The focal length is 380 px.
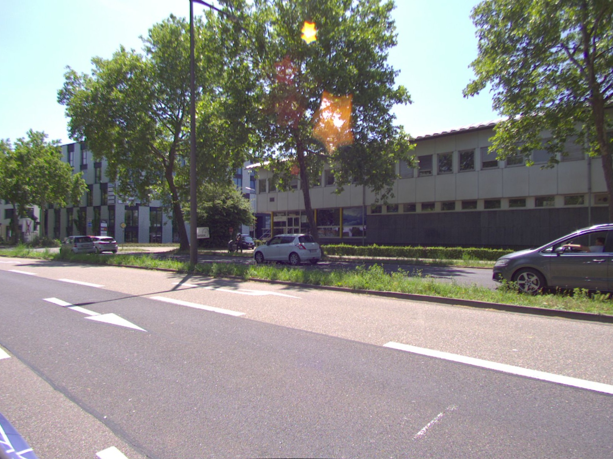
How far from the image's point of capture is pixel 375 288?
9.56 m

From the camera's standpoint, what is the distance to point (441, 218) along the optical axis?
1115 inches

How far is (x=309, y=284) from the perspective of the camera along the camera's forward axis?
1074 cm

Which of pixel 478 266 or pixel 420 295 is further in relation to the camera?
pixel 478 266

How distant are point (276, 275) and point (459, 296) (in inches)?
218

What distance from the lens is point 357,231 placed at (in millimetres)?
34016

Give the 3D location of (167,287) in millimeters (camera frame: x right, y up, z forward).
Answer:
(-4093, -1646, 11126)

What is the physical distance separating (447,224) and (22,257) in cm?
3062

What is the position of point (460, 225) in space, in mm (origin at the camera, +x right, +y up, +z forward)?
(10907, 265, 27399)

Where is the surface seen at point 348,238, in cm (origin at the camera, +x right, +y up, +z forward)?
(368, -79, 3396)

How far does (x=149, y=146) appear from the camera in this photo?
2917cm

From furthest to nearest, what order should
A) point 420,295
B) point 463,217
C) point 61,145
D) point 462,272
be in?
point 61,145 > point 463,217 > point 462,272 > point 420,295

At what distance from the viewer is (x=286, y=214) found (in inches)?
1545

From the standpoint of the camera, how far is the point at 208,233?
44431 millimetres

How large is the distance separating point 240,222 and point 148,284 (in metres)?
34.4

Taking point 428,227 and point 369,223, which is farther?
point 369,223

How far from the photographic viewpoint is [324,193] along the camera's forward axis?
1377 inches

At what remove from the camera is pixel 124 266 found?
17.6 meters

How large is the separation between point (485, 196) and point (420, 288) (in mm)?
19697

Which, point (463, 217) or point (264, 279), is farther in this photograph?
point (463, 217)

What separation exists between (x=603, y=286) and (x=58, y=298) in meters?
12.6

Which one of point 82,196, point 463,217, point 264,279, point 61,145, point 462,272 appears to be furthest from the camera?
point 61,145

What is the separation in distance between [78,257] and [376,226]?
70.7 feet
